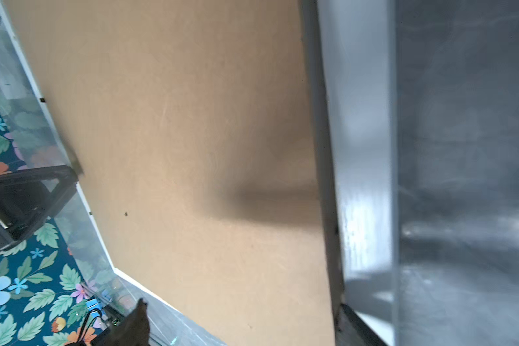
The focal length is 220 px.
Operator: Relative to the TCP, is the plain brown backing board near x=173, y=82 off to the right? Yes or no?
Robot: No.
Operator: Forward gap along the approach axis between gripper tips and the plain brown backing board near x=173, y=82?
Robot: 55 millimetres.
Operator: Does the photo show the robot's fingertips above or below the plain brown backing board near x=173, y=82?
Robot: Below.
